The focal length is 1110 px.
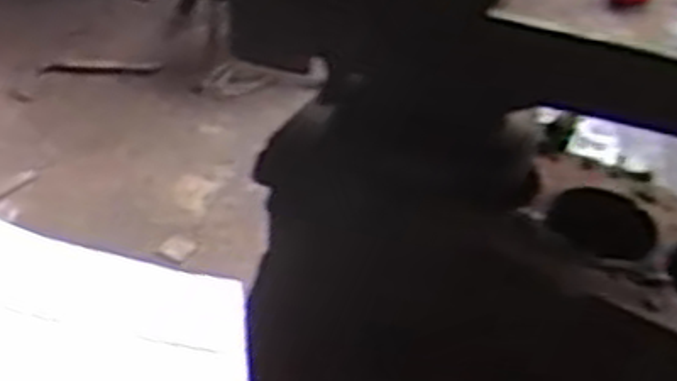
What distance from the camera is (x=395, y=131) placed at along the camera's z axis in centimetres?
96.5

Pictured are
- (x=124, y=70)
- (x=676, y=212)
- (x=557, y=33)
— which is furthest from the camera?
(x=124, y=70)

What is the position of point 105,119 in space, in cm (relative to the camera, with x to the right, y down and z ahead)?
(-32.8, -10.0, 155.5)

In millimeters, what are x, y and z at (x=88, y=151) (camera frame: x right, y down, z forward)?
(-341, -53, 1505)

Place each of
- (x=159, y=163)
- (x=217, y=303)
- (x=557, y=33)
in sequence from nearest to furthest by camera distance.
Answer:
1. (x=217, y=303)
2. (x=557, y=33)
3. (x=159, y=163)

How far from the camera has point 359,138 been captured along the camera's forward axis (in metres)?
0.979

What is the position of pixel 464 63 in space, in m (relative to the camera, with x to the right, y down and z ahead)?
(0.100, -0.101, 0.895)

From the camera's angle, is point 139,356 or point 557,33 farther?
point 557,33

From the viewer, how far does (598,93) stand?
2.908ft

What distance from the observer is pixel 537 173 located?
3.203ft

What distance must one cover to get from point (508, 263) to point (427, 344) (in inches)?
4.27

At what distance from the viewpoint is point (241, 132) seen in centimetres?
154.0

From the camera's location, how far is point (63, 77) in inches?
64.15

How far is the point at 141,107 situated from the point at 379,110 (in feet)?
2.311

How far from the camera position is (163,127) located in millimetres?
1545

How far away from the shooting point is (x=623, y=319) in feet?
2.825

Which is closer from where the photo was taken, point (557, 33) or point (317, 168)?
point (557, 33)

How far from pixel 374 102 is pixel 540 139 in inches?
5.94

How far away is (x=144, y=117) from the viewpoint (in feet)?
5.122

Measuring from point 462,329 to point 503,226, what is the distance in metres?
0.094

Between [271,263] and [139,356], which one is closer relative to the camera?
[139,356]

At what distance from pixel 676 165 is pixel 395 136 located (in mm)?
648

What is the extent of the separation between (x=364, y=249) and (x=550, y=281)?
0.552 ft
